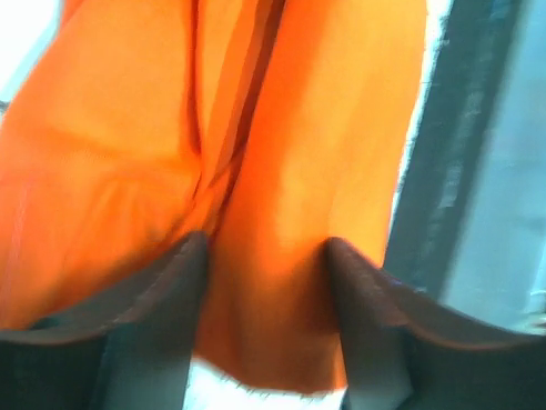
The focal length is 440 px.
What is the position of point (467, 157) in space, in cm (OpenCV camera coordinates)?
(14.9, -3.7, 33.3)

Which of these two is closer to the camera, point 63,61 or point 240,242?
point 63,61

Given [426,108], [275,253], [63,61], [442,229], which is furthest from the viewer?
[442,229]

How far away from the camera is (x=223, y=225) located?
143 mm

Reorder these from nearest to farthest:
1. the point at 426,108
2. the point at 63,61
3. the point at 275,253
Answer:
the point at 63,61 → the point at 275,253 → the point at 426,108

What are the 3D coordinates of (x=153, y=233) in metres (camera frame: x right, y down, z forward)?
(-0.036, 0.009, 0.131)

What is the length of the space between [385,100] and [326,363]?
92mm

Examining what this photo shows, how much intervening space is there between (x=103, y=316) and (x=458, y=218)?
0.322 meters

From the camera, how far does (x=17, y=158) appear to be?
0.104 m

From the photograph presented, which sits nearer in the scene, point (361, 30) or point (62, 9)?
point (62, 9)

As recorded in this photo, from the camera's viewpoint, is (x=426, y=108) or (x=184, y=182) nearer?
(x=184, y=182)

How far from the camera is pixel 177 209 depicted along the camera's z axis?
0.445ft

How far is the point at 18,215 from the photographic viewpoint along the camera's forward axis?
0.105 metres

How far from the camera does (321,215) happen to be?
13.7 cm

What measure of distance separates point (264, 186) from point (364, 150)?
4.1 centimetres

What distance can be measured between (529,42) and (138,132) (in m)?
0.388

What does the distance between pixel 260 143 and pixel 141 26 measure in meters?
0.048

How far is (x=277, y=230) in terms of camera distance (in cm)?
13.1

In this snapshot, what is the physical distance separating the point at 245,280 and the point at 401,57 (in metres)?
0.098

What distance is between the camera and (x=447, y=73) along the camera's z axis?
0.280 m

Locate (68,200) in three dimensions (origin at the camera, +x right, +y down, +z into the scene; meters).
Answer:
(-0.052, -0.001, 0.110)

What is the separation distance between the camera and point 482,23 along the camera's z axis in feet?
0.986

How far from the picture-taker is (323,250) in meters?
0.139
